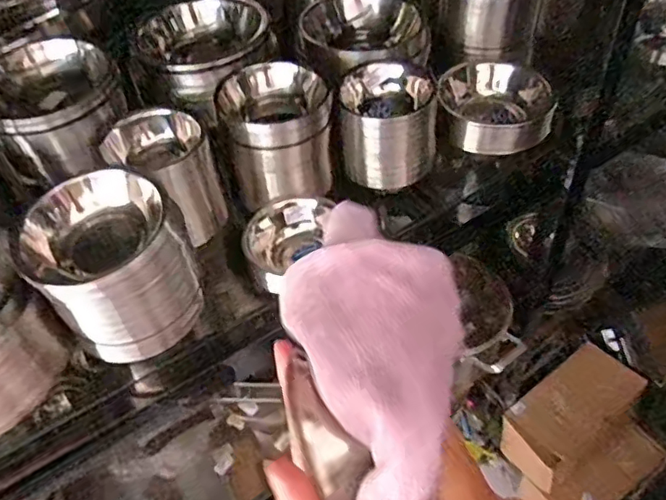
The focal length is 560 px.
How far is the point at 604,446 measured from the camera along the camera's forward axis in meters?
1.217

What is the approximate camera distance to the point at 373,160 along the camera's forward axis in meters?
0.690

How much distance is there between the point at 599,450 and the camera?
1221 millimetres

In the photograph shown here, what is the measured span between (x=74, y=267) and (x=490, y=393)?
1235mm

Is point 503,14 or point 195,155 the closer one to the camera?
point 195,155

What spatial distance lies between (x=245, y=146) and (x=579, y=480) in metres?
1.077

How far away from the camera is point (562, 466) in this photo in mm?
1245

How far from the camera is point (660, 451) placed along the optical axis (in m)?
1.346

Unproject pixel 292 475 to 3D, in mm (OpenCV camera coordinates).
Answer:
(-17, 98, 256)

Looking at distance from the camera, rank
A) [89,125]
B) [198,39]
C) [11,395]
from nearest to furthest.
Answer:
1. [11,395]
2. [89,125]
3. [198,39]

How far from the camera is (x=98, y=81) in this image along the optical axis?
2.133 ft

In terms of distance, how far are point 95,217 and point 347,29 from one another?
1.522 ft

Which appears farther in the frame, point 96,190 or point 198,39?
point 198,39

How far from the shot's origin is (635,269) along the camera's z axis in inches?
50.86

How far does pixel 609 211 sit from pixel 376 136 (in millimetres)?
812

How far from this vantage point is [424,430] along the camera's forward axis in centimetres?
24.7

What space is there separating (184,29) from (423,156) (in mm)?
357

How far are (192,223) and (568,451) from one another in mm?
1003

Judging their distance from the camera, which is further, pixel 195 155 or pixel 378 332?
pixel 195 155

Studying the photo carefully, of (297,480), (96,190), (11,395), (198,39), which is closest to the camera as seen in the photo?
(297,480)

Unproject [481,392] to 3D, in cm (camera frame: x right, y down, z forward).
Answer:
(39.5, 37.2, 150.8)

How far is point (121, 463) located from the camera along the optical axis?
0.965 m

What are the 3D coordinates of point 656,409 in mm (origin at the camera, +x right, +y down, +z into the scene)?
(785, 384, 1373)
